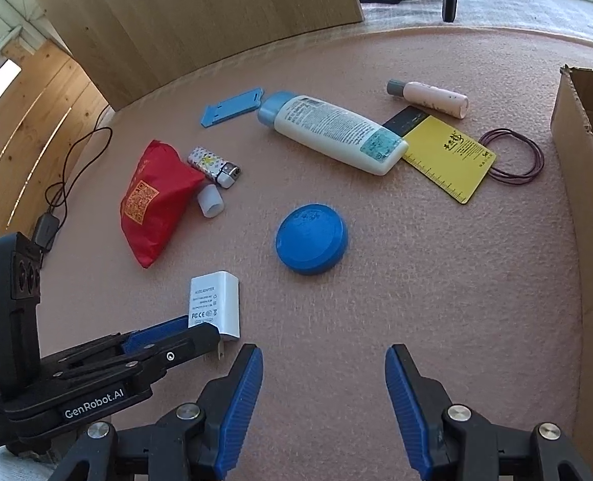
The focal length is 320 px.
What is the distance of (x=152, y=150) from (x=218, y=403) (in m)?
0.303

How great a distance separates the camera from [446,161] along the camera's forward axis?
0.205m

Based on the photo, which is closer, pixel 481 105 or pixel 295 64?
pixel 481 105

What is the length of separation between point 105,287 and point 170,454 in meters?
0.327

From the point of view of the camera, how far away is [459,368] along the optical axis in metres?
0.149

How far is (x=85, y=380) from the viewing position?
117 mm

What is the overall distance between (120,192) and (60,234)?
0.668ft

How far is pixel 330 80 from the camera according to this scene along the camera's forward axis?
0.986 ft

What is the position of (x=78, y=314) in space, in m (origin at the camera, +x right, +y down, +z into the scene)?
(-0.286, 0.087, 0.330)

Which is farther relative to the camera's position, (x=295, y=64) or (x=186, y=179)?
(x=295, y=64)

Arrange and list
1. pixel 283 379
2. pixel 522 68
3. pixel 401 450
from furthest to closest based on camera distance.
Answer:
1. pixel 522 68
2. pixel 283 379
3. pixel 401 450

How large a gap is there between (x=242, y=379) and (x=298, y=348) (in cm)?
10.8

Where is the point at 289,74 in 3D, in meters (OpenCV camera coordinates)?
(-0.012, -0.197, 0.337)

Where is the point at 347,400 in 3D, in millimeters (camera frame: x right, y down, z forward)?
(29, 94, 168)

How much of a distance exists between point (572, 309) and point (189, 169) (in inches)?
13.21

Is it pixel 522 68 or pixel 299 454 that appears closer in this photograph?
pixel 299 454

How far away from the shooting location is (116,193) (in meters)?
0.397

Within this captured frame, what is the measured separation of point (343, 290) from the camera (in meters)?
0.200

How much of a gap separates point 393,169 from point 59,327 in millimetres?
467

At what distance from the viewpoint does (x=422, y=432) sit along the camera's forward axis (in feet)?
0.211

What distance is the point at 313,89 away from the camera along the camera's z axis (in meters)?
0.305

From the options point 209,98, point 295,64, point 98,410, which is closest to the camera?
point 98,410

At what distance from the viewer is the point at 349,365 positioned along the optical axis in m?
0.177
